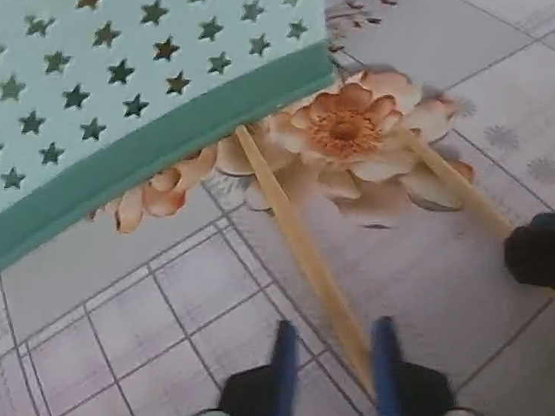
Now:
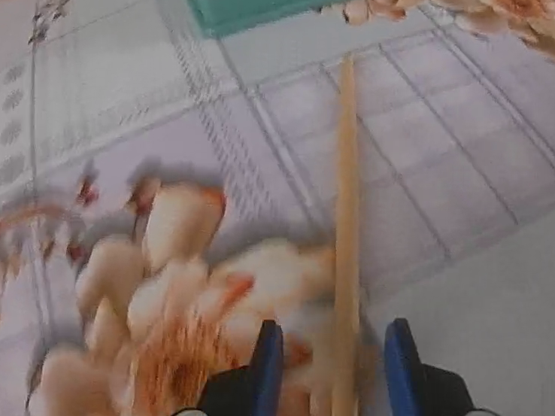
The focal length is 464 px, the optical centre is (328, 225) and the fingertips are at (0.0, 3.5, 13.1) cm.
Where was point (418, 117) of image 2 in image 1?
[179, 372]
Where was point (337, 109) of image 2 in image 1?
[96, 370]
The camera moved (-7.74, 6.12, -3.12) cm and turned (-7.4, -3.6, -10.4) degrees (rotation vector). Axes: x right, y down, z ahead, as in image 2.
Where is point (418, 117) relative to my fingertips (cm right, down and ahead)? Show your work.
In image 1: (179, 372)
Lens distortion: large, but it mostly cancels out here
With the camera's turn undone = (179, 372) rotated by (7.4, 3.6, 10.4) degrees = (197, 281)
Parallax in x = 197 - 418 = -221 px
Pixels from centre = 197 - 328 = -131 px
Depth = (focal length * move right - pixels from centre * move ahead) / parallax = (464 * (-7.74) - (-131) * (-3.12)) / (-221) = (-3591.36 - 408.72) / (-221) = -4000.08 / (-221) = 18.1 cm
Right of the camera = (x - centre x) * depth / focal length = (418 - 328) * 18.1 / 464 = 3.5 cm
Down from the camera = (y - centre y) * depth / focal length = (117 - 225) * 18.1 / 464 = -4.2 cm
From the fingertips = (right, down, depth) - fingertips = (3.5, -4.2, 18.1) - (0.0, 3.5, 13.1) = (3.5, -7.7, 5.0) cm
Between the fingers? no
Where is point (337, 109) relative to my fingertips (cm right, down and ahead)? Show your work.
In image 1: (96, 370)
Lens distortion: too large to triangulate
Depth by eye ≈ 17.5 cm
Right of the camera = (x - centre x) * depth / focal length = (337 - 328) * 17.5 / 464 = 0.3 cm
Down from the camera = (y - centre y) * depth / focal length = (109 - 225) * 17.5 / 464 = -4.4 cm
From the fingertips = (right, down, depth) - fingertips = (0.3, -4.4, 17.5) - (0.0, 3.5, 13.1) = (0.3, -7.9, 4.4) cm
Between the fingers? no
